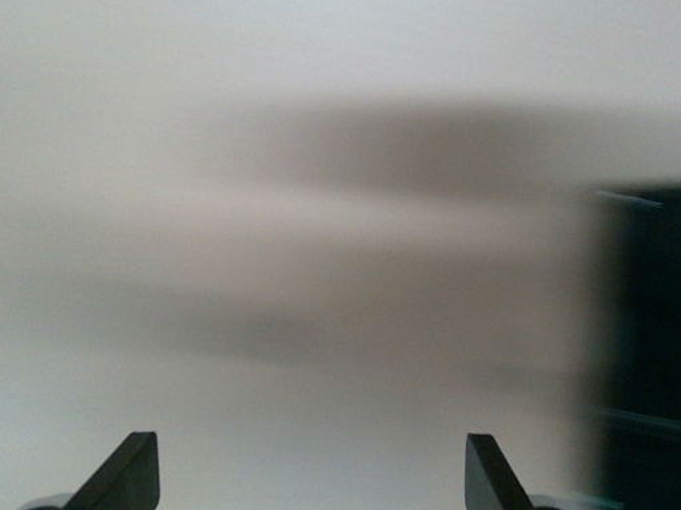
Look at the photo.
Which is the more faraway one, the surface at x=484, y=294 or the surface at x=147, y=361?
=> the surface at x=147, y=361
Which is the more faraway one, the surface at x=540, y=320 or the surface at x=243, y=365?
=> the surface at x=243, y=365
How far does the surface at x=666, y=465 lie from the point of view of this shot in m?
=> 0.203 metres
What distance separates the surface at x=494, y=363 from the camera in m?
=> 0.223 metres
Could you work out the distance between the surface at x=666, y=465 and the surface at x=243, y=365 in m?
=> 0.181 metres
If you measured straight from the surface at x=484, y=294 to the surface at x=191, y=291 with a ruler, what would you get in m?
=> 0.127 metres
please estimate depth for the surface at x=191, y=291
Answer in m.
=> 0.233 metres
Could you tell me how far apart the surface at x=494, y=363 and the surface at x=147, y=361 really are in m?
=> 0.162 metres
